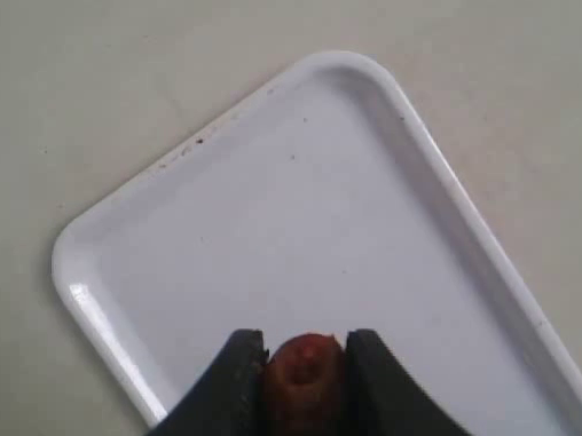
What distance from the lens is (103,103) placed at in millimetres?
266

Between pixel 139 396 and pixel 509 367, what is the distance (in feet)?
0.59

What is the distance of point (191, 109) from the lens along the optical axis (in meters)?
0.26

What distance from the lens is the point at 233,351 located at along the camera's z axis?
10.4 cm

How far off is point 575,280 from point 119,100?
0.707 feet

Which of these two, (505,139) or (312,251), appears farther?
(312,251)

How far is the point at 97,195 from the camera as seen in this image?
0.28 m

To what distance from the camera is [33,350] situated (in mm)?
307

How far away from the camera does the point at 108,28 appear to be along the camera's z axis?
25.7cm

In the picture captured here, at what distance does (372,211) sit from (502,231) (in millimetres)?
55

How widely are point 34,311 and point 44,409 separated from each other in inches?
2.24

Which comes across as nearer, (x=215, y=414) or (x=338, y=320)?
(x=215, y=414)

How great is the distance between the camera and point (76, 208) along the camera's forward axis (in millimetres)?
282

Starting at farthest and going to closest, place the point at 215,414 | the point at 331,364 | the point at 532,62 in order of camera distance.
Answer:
the point at 532,62, the point at 331,364, the point at 215,414

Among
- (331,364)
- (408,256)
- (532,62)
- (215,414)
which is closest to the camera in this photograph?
(215,414)

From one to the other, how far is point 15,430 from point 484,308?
26.2 cm

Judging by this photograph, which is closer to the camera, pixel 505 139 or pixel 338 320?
pixel 505 139

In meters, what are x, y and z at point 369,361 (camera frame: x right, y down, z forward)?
(0.014, 0.025, 0.100)

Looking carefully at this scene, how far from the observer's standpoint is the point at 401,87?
23.3 centimetres

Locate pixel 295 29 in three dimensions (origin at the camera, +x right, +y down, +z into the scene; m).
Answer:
(0.002, -0.080, 0.238)

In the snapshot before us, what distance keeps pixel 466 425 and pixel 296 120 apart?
159 millimetres

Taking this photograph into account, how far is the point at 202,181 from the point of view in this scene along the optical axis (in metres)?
0.26

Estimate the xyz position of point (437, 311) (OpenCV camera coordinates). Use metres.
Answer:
(0.065, 0.042, 0.251)
